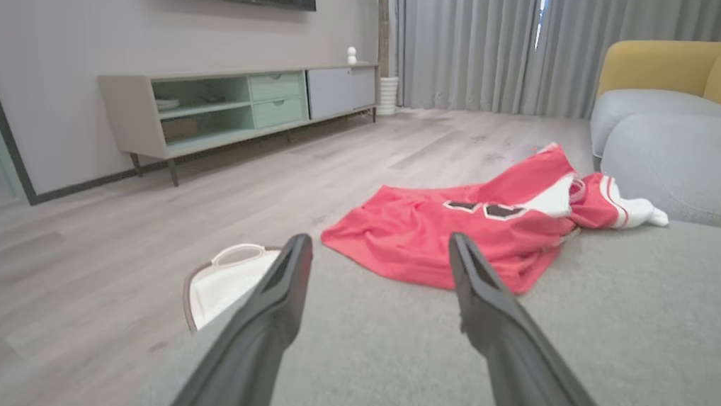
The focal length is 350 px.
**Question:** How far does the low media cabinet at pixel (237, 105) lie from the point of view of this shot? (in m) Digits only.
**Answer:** 1.90

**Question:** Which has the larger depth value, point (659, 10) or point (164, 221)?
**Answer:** point (659, 10)

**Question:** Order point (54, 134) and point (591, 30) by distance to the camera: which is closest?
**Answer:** point (54, 134)

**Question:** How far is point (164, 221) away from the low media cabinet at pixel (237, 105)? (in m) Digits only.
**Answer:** 0.81

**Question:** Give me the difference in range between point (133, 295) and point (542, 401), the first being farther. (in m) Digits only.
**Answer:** 0.89

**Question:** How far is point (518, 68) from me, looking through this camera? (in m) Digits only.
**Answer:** 3.34

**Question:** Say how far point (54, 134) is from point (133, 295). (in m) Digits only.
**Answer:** 1.09

